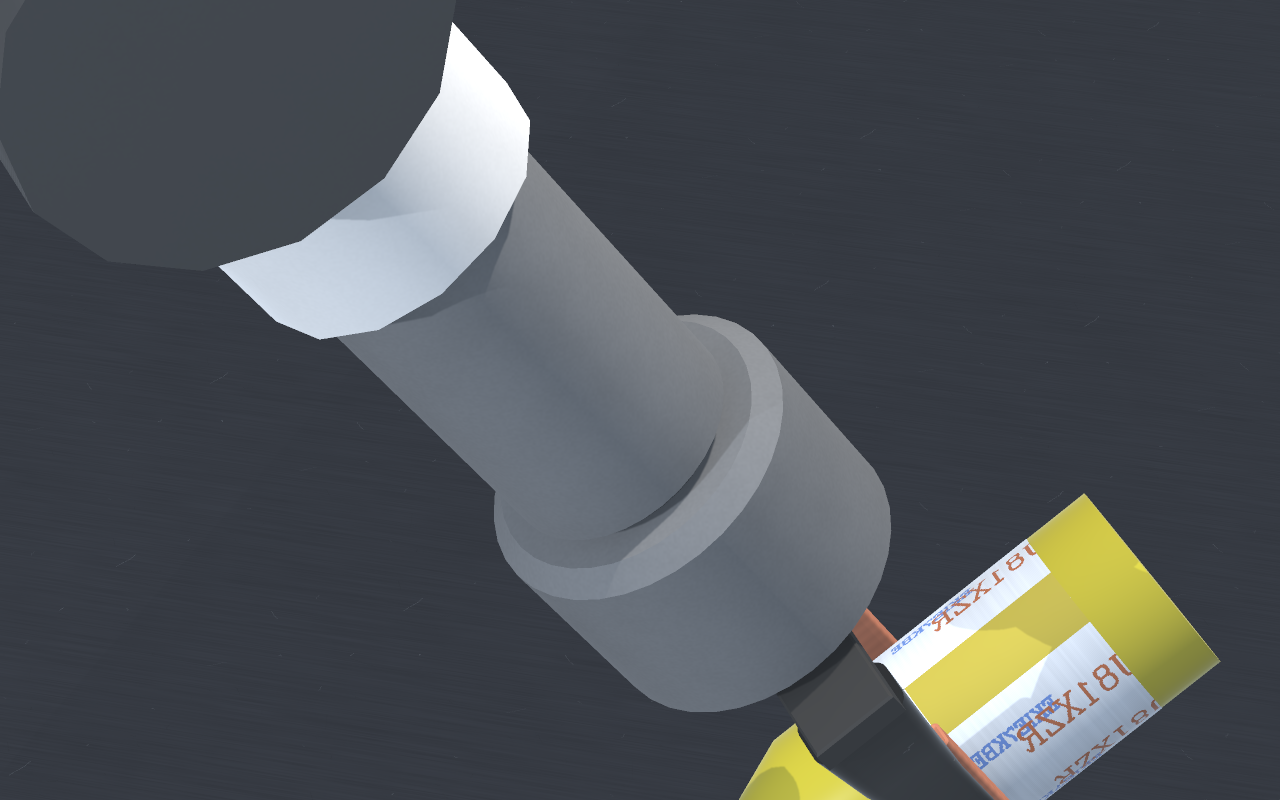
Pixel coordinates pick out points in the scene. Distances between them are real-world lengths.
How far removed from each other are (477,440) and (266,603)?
134.6cm

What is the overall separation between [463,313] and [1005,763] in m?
0.179

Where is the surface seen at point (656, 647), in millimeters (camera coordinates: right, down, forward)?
(3, 45, 635)

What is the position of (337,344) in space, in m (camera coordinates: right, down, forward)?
(-0.183, -0.034, 2.112)

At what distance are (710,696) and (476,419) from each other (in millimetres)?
83

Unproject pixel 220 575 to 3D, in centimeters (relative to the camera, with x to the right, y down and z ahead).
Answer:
(-23.4, 9.8, 195.1)

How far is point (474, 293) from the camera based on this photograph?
1.890ft

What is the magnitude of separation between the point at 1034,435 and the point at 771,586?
1.428 meters

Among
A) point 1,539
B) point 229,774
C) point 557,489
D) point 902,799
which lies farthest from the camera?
point 1,539

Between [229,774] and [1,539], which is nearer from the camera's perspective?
[229,774]

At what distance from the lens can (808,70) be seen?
233.9 centimetres

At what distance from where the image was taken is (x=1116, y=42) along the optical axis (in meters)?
2.364

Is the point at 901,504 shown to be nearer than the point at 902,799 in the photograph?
No

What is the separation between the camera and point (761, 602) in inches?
24.80

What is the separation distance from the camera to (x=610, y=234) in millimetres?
2197

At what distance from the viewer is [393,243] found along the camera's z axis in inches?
21.95

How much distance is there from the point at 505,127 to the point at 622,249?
1.615 m

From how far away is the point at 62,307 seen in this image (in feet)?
7.026

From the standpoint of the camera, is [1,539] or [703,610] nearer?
[703,610]

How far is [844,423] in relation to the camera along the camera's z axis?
80.76 inches

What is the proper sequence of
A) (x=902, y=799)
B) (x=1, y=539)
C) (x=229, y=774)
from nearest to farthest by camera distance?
(x=902, y=799)
(x=229, y=774)
(x=1, y=539)

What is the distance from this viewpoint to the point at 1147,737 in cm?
184.8

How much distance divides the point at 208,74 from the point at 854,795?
24.7cm
